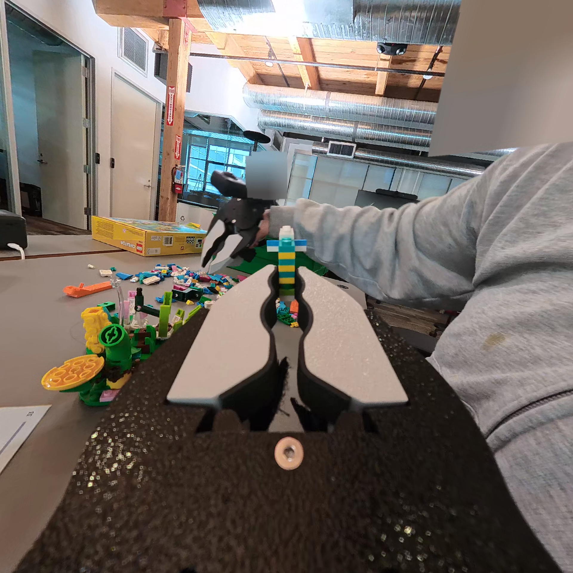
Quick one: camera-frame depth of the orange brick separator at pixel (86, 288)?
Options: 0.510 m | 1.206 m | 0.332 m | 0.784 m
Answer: 0.332 m
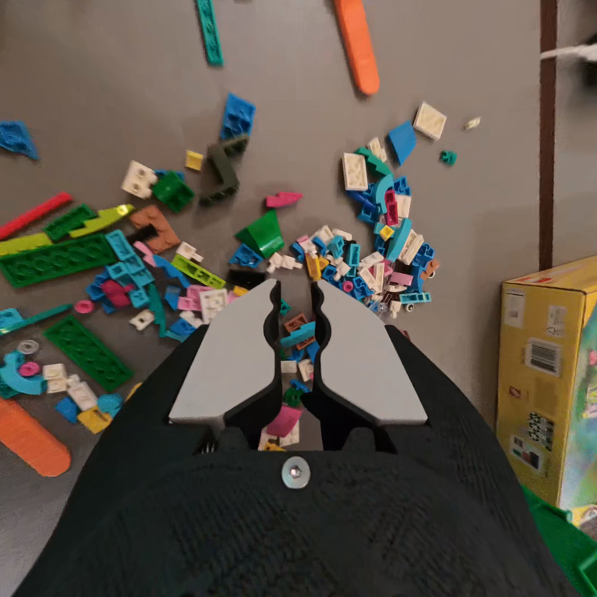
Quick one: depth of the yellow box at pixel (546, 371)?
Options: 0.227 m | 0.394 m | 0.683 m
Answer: 0.227 m
